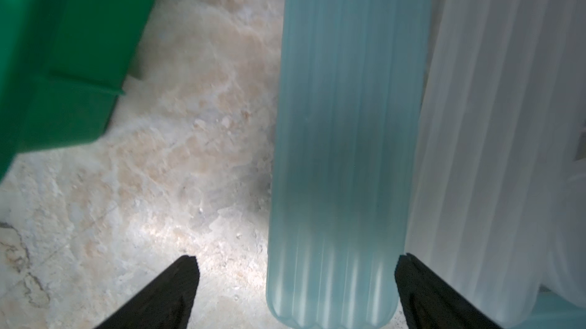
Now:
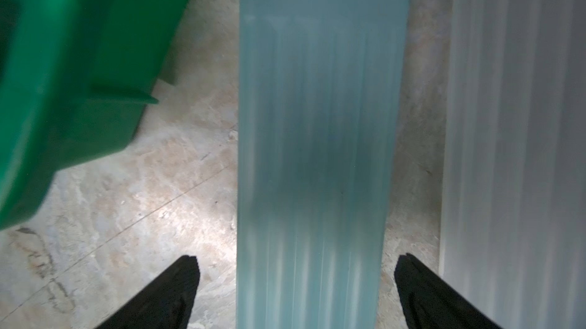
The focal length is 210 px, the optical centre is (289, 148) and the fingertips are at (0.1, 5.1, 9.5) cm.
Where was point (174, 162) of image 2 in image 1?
[144, 151]
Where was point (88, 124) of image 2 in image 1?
[56, 108]
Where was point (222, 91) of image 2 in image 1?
[186, 83]
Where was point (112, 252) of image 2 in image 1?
[86, 242]
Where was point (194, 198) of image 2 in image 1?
[164, 185]
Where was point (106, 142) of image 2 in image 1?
[77, 130]
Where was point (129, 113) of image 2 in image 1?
[96, 103]
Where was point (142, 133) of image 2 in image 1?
[114, 125]
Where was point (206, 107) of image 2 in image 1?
[172, 99]
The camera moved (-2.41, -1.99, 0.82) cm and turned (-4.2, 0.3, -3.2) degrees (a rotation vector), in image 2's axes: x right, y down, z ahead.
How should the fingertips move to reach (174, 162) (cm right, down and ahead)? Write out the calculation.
Same point in image 1: (144, 151)
Lens distortion: small
Without the rotation = (144, 151) rotated by (4.2, -0.3, 3.2) degrees = (142, 127)
Disparity in y = 127 − 162 = -35 px
Pixels from centre = 127 − 148 = -21 px
Depth = (focal length × move down − pixels from centre × move ahead) ÷ disparity = (210 × (-1.99) − (-21) × 0.82) ÷ (-35) = (-417.9 − (-17.22)) ÷ (-35) = -400.68 ÷ (-35) = 11.4 cm
Right of the camera = (x − centre x) × depth ÷ focal length = (174 − 289) × 11.4 ÷ 210 = -6.2 cm
Down from the camera = (y − centre y) × depth ÷ focal length = (162 − 148) × 11.4 ÷ 210 = 0.8 cm
Offset = (right, down, depth) − fingertips = (-6.2, 0.8, 11.4) − (0.1, 5.1, 9.5) = (-6.3, -4.3, 1.9) cm
Would the fingertips close on that exact spot? no
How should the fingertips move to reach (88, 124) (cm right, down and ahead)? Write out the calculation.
Same point in image 1: (56, 108)
Lens distortion: small
Without the rotation = (56, 108) rotated by (4.2, -0.3, 3.2) degrees = (52, 78)
Disparity in y = 78 − 124 = -46 px
Pixels from centre = 78 − 148 = -70 px
Depth = (focal length × move down − pixels from centre × move ahead) ÷ disparity = (210 × (-1.99) − (-70) × 0.82) ÷ (-46) = (-417.9 − (-57.4)) ÷ (-46) = -360.5 ÷ (-46) = 7.8 cm
Right of the camera = (x − centre x) × depth ÷ focal length = (88 − 289) × 7.8 ÷ 210 = -7.5 cm
Down from the camera = (y − centre y) × depth ÷ focal length = (124 − 148) × 7.8 ÷ 210 = -0.9 cm
Offset = (right, down, depth) − fingertips = (-7.5, -0.9, 7.8) − (0.1, 5.1, 9.5) = (-7.6, -6.0, -1.7) cm
Would the fingertips close on that exact spot? no
